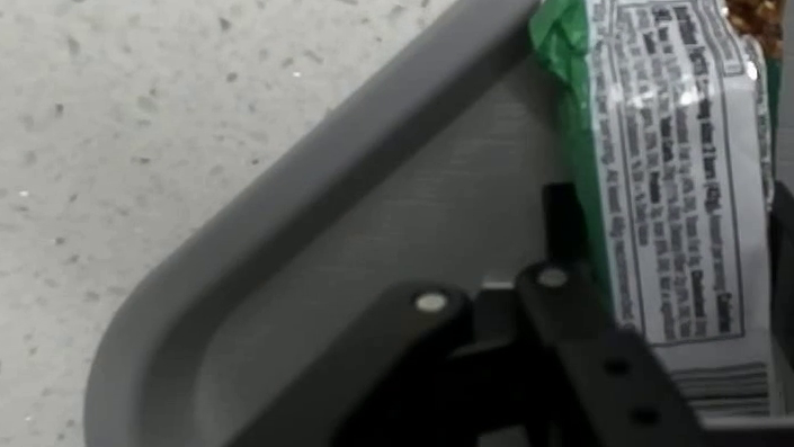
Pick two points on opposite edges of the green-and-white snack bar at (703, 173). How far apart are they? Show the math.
Actual span ~ 3.5 cm
Edges: (582, 208), (771, 154)
Span in the image = sqrt((771 - 582)**2 + (208 - 154)**2) = 197 px
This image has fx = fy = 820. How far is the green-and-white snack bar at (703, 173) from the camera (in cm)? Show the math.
Distance = focal length * actual span / span in the image = 820 * 3.5 / 197 = 14.6 cm
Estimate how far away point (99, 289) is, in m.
0.19
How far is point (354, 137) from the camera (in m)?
0.17
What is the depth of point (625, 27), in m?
0.15
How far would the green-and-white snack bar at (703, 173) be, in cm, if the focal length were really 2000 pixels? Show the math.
Distance = focal length * actual span / span in the image = 2000 * 3.5 / 197 = 35.5 cm
